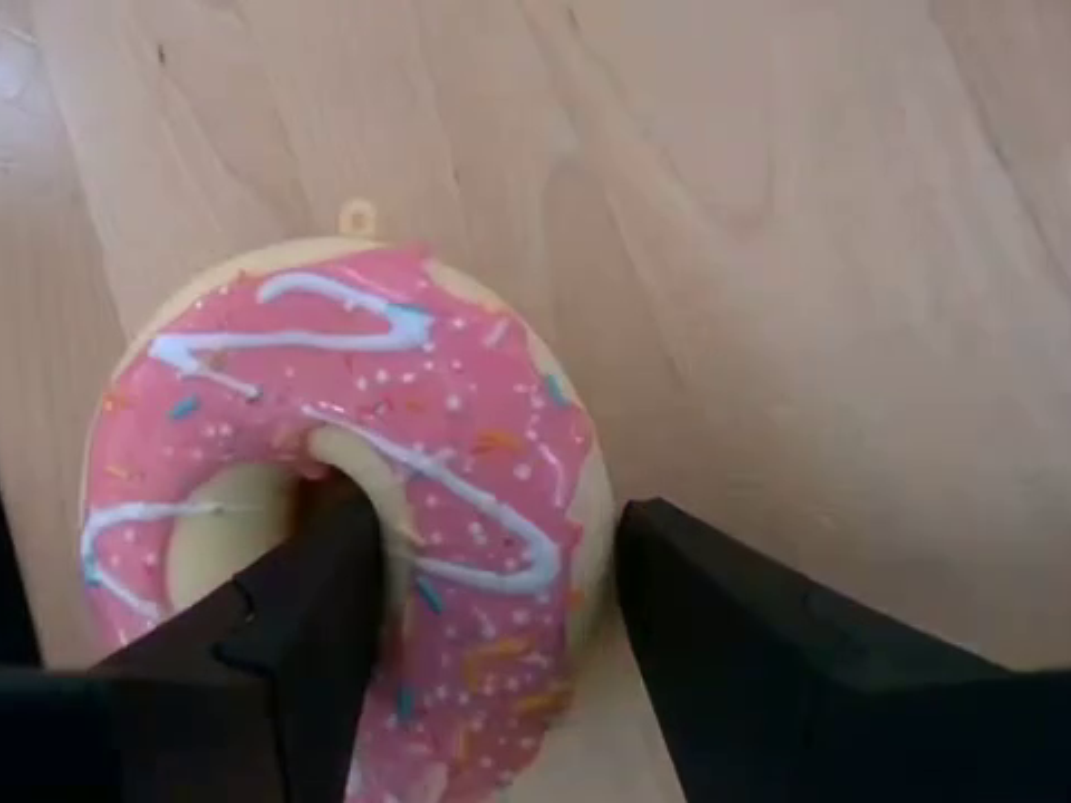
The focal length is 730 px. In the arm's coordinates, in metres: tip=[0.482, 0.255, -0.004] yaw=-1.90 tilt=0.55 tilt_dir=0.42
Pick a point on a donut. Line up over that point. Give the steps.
Donut: at (335, 358)
Where the gripper would land: (509, 521)
Gap right in the picture ≈ -0.015 m
Gap up in the picture ≈ 0.022 m
Picture right, in the arm's axes = (cos(yaw), sin(yaw)) = (cos(-1.90), sin(-1.90)) = (-0.323, -0.946)
Picture up, in the arm's axes = (-sin(yaw), cos(yaw)) = (0.946, -0.323)
Move = gap right × picture right + gap up × picture up = -0.015 × (-0.323, -0.946) + 0.022 × (0.946, -0.323) = (0.026, 0.007) m
Target = tip + move = (0.482, 0.255) + (0.026, 0.007) = (0.508, 0.262) m
Length of the move = √(0.026² + 0.007²) = 0.027 m
Lined up before moving (within 0.02 m)? 0.027 ≥ 0.02, so no
